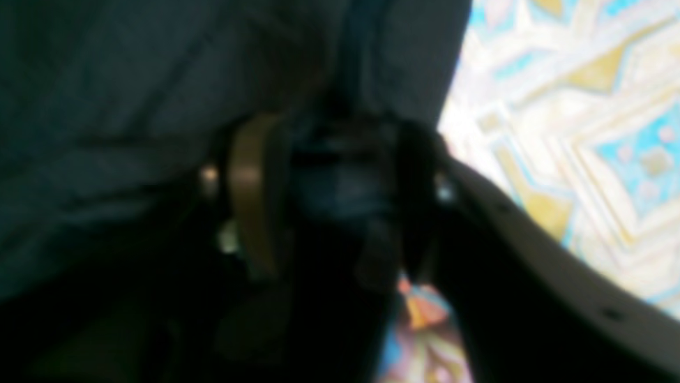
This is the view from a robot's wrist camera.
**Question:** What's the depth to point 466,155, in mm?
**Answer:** Somewhere near 134 mm.

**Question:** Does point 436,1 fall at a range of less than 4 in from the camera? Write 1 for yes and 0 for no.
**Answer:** 0

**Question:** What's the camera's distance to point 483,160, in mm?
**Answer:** Looks like 133 mm.

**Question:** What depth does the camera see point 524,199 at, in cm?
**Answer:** It's 12.9 cm away.

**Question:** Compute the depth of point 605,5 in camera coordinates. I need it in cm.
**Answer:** Roughly 12.7 cm from the viewpoint.

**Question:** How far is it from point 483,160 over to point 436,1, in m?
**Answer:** Around 0.057 m.

